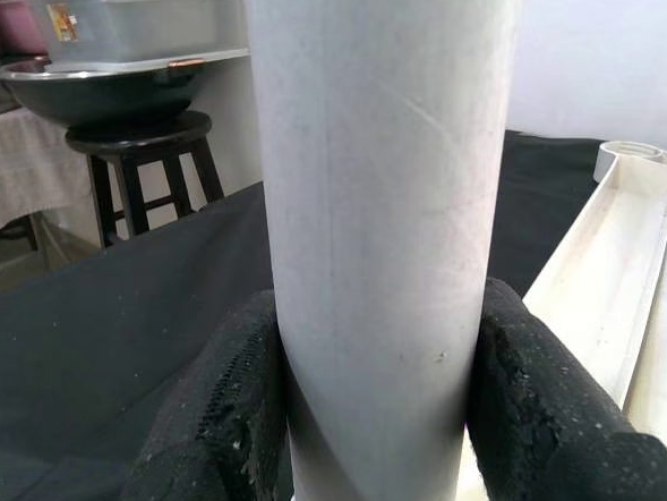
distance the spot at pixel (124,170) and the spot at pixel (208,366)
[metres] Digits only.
0.866
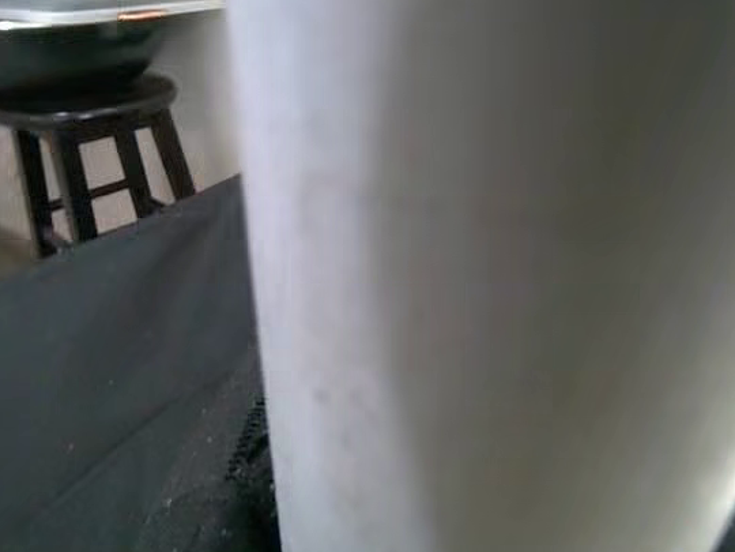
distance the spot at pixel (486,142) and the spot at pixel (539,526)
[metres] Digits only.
0.047
